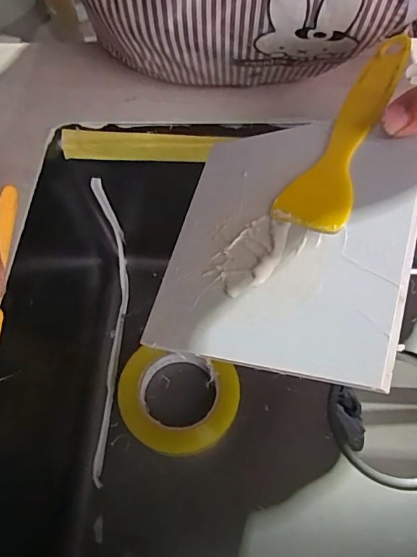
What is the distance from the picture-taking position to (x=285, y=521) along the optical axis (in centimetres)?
43.3

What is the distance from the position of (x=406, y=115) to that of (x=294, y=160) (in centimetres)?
6.7

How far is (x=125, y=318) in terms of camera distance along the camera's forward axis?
1.739 ft

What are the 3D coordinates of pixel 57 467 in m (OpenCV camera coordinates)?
(-0.145, 0.182, 0.441)

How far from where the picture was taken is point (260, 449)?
466mm

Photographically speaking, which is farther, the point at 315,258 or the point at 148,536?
the point at 148,536

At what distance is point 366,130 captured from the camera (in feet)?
0.796

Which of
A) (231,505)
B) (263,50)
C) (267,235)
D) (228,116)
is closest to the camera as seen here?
(267,235)

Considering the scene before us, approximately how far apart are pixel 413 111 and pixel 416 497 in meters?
0.380

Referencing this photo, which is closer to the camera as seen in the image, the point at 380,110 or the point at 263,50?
the point at 380,110

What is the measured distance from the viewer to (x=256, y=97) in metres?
0.401

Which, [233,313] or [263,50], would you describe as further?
[263,50]

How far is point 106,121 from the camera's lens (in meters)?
0.401

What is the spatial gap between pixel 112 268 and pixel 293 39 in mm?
332

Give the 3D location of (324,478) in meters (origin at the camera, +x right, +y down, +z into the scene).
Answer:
(0.114, 0.197, 0.448)

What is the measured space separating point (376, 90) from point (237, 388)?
1.011ft

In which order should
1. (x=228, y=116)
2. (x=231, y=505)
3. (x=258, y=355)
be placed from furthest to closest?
1. (x=231, y=505)
2. (x=228, y=116)
3. (x=258, y=355)

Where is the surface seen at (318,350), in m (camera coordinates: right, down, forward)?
(0.050, 0.033, 0.208)

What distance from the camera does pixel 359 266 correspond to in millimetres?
213

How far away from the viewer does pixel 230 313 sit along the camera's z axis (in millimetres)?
249

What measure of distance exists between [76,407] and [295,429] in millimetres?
227

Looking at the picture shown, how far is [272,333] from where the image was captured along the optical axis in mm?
227

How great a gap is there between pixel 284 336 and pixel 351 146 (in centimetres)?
11.1
